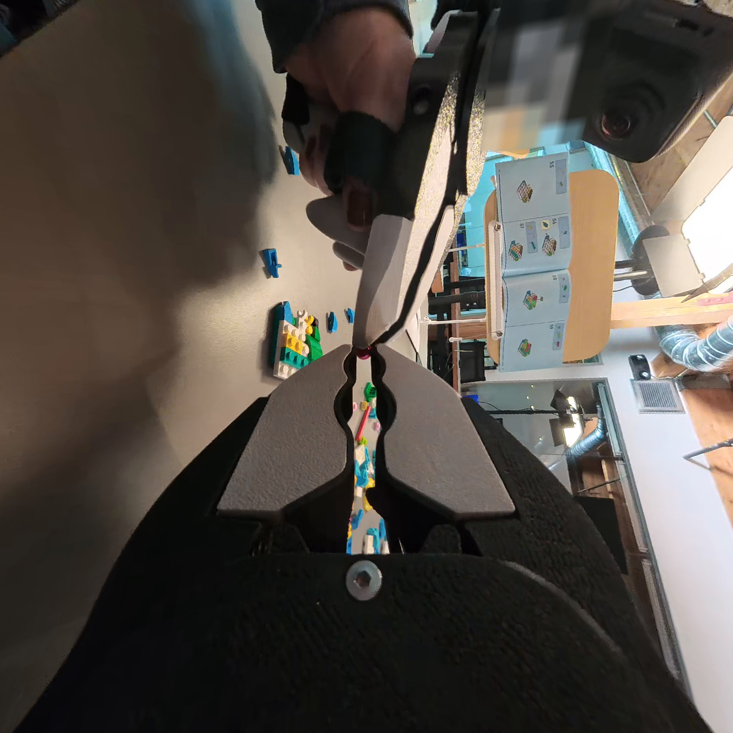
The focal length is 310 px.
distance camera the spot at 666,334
289.6 cm.
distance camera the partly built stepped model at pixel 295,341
17.6 cm.
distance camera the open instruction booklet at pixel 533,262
56.0 cm.
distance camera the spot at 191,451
12.0 cm.
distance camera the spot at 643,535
302.2 cm.
